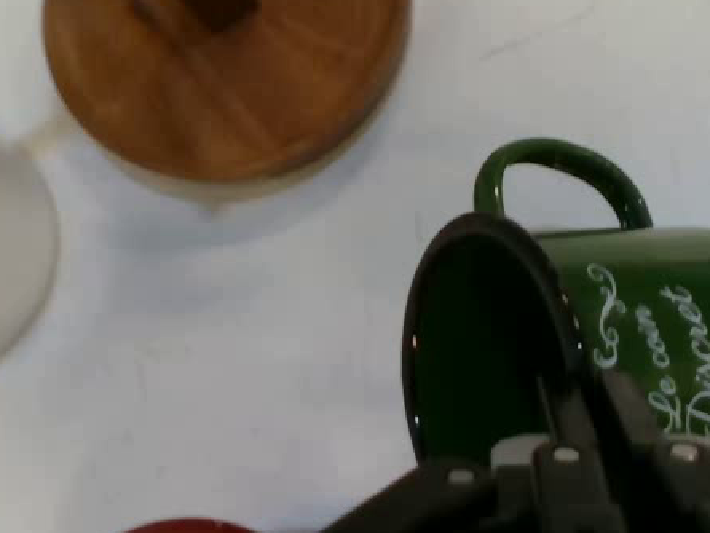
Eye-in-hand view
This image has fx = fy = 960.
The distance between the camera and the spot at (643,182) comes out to 13.4 inches.
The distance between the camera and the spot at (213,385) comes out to 14.7 inches.
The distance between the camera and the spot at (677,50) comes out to 13.5 inches.
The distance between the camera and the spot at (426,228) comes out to 14.2 inches.
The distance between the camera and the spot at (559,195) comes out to 14.0 inches.
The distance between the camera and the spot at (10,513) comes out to 15.4 inches.
